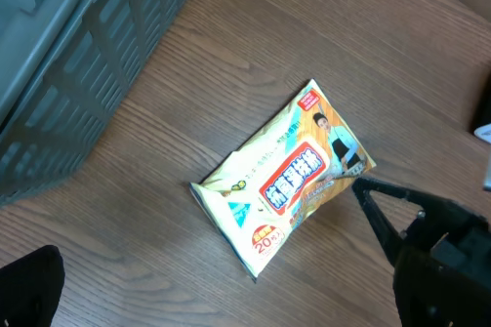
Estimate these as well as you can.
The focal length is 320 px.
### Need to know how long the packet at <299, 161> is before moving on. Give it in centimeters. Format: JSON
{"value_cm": 20.0}

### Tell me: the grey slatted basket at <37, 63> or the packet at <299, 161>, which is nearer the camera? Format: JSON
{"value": "grey slatted basket"}

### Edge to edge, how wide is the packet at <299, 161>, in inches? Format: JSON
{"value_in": 4.5}

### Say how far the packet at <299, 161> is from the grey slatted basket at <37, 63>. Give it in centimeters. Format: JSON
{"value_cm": 29.8}

